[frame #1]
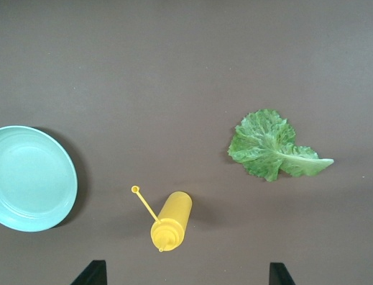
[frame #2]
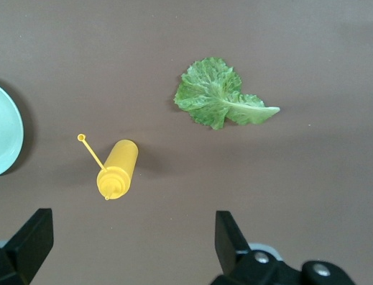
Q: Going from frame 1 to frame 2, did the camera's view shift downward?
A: Yes
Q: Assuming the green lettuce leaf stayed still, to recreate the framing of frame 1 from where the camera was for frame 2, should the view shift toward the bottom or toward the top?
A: Toward the top
